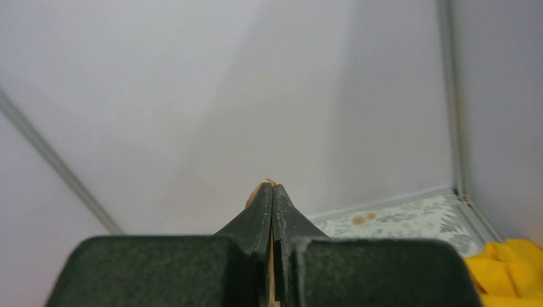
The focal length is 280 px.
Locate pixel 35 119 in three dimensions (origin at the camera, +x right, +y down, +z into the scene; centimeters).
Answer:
(-73.5, -11.3, 84.2)

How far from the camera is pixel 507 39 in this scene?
1.482ft

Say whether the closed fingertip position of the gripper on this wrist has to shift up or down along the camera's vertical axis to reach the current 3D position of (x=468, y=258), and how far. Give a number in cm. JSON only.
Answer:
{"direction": "down", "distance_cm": 19.1}

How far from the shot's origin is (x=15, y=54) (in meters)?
0.737

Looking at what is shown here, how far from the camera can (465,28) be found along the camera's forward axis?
561 mm

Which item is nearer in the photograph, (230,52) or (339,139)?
(230,52)

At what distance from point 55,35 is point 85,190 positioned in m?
0.520

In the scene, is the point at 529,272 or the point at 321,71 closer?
the point at 529,272

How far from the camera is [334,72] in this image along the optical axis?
0.692 meters

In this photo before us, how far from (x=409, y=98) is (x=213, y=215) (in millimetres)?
719

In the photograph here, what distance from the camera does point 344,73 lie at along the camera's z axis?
2.267 ft

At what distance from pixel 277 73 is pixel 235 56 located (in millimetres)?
114

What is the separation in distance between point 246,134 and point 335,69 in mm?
303

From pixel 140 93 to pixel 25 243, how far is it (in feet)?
1.791

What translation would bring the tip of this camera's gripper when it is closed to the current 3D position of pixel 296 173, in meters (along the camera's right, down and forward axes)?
(0.069, 0.032, 0.706)

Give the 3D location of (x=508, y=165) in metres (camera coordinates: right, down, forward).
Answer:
(0.471, 0.019, 0.551)

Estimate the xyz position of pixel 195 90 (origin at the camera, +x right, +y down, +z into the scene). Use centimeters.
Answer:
(-21.3, -18.0, 75.0)

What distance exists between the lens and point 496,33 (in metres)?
0.473

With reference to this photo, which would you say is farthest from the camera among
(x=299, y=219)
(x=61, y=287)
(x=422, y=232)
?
(x=422, y=232)

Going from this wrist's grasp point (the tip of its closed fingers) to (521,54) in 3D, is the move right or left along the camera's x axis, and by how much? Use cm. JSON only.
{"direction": "right", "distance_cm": 38.8}

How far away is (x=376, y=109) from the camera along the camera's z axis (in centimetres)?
72.9

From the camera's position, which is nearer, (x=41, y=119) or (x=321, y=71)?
(x=321, y=71)

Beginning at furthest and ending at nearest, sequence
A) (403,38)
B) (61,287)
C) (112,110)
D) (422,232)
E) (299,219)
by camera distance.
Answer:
1. (112,110)
2. (422,232)
3. (403,38)
4. (299,219)
5. (61,287)

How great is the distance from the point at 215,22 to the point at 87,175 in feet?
2.287

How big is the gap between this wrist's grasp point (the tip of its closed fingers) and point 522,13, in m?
0.505

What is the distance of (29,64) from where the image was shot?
0.750 meters

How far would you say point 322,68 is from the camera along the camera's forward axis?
69.0cm
